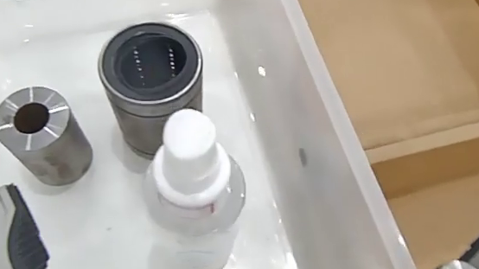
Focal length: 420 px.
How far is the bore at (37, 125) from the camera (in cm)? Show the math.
Actual size ≈ 5.9 cm
Edges: (8, 95), (83, 174)
Size in the image = sqrt((83 - 8)^2 + (174 - 95)^2) = 109 px
Distance from the camera = focal length * actual size / size in the image = 420 * 5.9 / 109 = 22.7 cm
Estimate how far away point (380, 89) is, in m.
0.295
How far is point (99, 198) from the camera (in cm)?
25.1
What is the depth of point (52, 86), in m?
0.278
